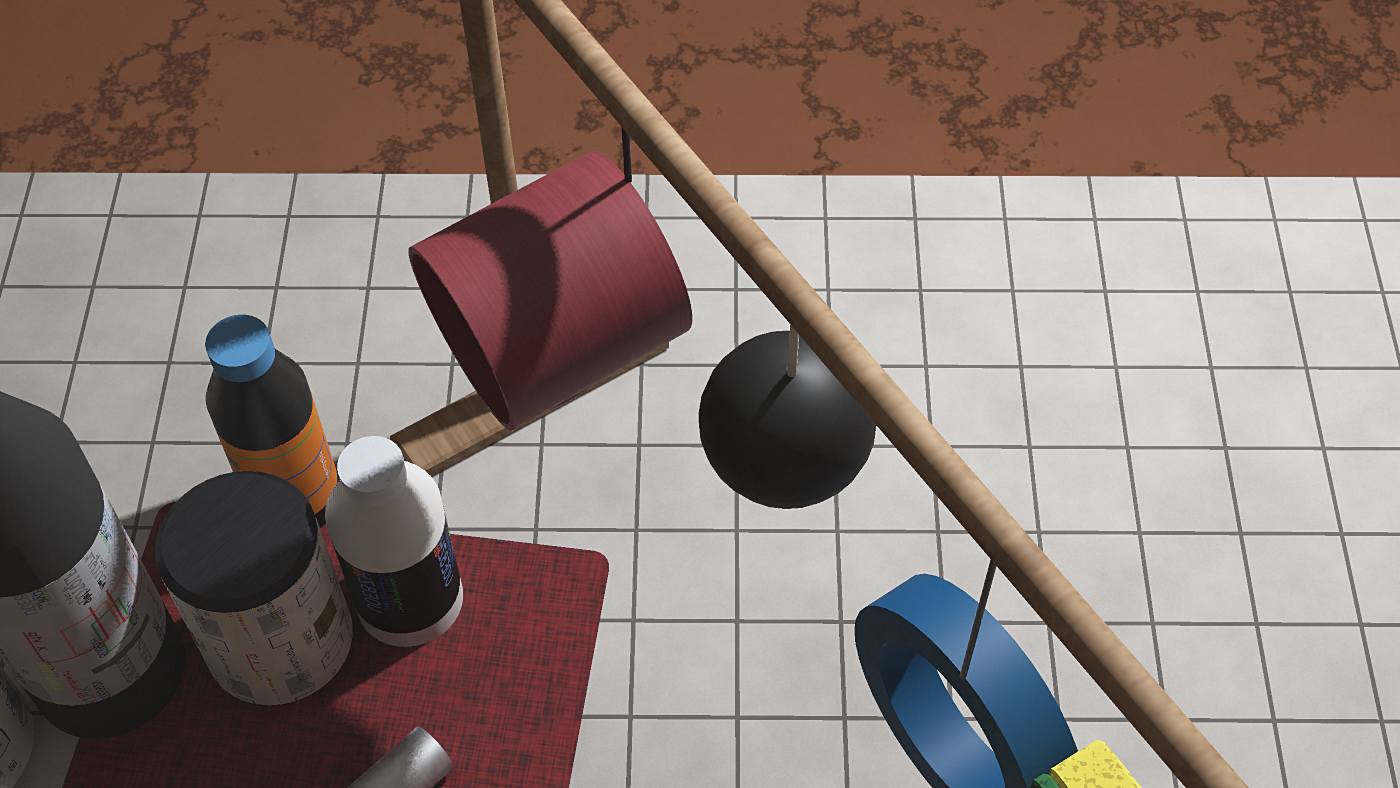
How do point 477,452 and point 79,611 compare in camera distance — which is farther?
point 477,452

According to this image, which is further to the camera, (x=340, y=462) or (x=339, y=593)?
(x=339, y=593)

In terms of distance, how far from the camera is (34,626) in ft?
2.631

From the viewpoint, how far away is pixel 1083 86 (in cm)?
214.2

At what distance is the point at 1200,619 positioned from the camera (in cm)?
93.8

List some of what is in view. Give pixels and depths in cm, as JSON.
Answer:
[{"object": "mug", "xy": [552, 288], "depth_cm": 69.4}, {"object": "bottle", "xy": [266, 410], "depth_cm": 87.7}]

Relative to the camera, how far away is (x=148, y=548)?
0.962 metres

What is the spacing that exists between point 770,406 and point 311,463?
1.149ft

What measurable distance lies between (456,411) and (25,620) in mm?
271

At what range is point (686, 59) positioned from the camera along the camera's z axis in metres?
2.169

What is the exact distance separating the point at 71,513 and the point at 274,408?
13.3 centimetres

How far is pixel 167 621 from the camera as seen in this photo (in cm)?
89.8

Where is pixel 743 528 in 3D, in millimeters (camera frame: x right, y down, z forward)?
(23, 71, 969)

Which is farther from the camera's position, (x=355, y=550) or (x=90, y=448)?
(x=90, y=448)

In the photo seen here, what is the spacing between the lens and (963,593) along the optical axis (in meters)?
0.678

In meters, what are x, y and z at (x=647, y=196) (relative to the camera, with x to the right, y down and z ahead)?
(-0.031, -0.118, 1.095)

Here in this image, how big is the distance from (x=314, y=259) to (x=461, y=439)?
0.164 metres

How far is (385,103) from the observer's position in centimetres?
213.2
